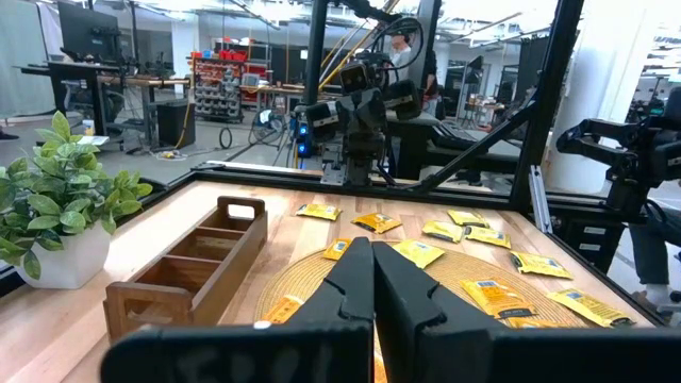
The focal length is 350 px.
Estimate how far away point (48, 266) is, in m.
0.392
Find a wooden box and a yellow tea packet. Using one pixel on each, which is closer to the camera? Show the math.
Wooden box: pixel (216, 250), depth ~ 44.8 cm
Yellow tea packet: pixel (535, 264), depth ~ 55.6 cm
Depths: 44.8 < 55.6
Answer: wooden box
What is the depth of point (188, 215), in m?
0.620
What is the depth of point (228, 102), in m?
4.513
